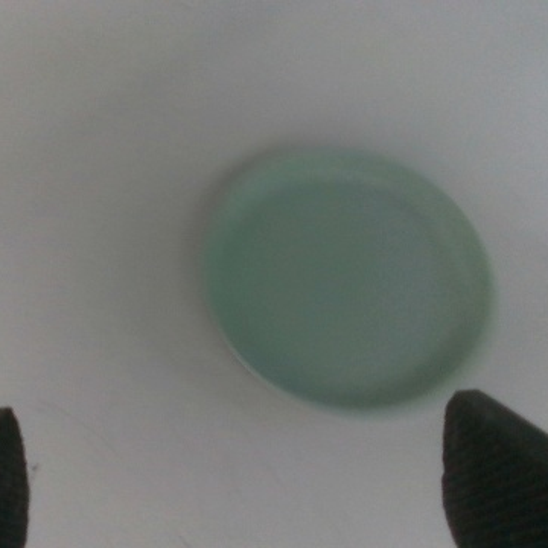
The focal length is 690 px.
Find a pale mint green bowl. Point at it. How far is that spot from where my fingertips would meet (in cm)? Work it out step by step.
Where the fingertips would meet: pixel (246, 443), depth ≈ 11.9 cm
Pale mint green bowl: pixel (347, 279), depth ≈ 46.5 cm
Forward = object depth - fingertip depth = 46.5 - 11.9 = 34.6 cm
Right of the fingertips ≈ 7.9 cm
Down from the fingertips ≈ -2.7 cm
Straight-line distance = √(forward² + right² + down²) = √(34.6² + 7.9² + (-2.7)²) = 35.6 cm
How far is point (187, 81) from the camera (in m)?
0.564
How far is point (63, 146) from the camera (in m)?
0.525
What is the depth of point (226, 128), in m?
0.540
